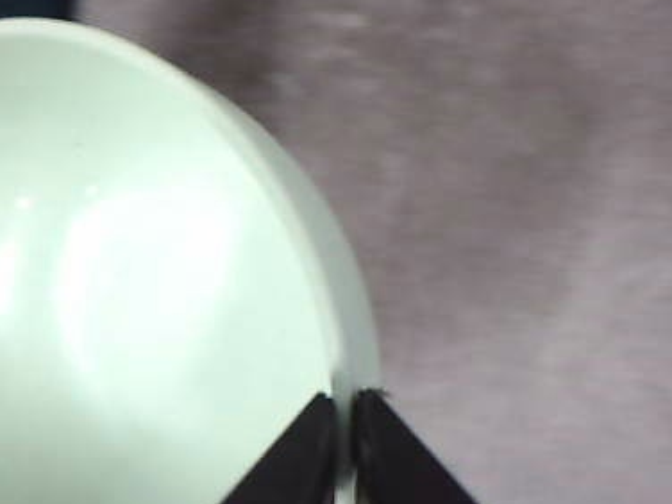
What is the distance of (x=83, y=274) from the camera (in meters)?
0.19

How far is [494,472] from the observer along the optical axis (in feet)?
0.76

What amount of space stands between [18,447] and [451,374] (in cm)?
11.5

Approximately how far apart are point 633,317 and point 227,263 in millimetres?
115

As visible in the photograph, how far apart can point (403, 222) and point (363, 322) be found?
6.8 centimetres

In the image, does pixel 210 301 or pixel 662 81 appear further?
pixel 662 81

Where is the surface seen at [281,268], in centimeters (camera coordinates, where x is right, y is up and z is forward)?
(-1.1, -0.3, 16.7)

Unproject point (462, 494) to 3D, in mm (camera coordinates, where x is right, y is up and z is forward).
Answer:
(14, -27, 93)

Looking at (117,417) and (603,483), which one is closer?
(117,417)

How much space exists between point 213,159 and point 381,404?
0.229ft

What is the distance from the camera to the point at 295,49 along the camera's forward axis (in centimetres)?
23.7

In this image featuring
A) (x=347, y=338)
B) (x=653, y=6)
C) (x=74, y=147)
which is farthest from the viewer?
(x=653, y=6)

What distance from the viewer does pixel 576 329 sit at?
0.735 ft

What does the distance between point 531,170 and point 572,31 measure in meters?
0.04

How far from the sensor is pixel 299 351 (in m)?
0.17

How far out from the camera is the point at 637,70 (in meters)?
0.22

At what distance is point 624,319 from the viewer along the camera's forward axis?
0.725ft

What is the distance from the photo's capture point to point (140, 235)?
0.18 meters

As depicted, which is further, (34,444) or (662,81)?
(662,81)

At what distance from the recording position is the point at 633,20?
21.5 centimetres

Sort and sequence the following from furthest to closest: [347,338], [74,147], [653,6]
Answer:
[653,6]
[74,147]
[347,338]

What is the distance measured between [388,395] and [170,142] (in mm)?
107

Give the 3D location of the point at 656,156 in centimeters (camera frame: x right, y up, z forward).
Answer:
(8.6, 2.6, 21.6)
